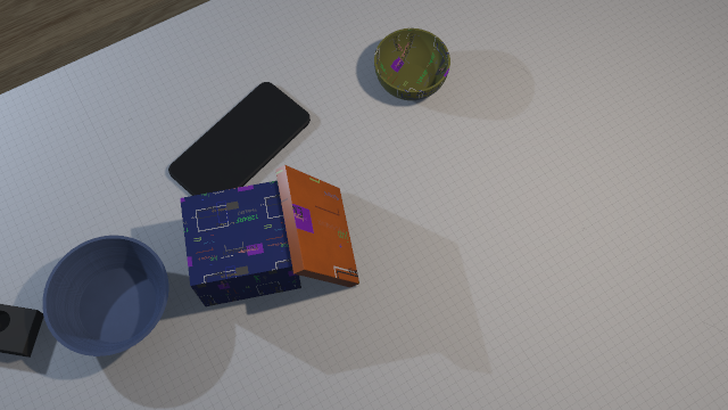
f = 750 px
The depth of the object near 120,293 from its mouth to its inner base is 3.8 centimetres.
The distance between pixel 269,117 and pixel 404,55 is 17.4 centimetres.
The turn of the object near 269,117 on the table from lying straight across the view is 48°.
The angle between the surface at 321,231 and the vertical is 34°.
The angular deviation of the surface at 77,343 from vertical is 26°.
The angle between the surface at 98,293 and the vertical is 90°.
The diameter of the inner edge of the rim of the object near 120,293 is 11.5 centimetres.
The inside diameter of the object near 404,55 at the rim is 8.0 centimetres.
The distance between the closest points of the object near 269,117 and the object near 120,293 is 8.1 centimetres.
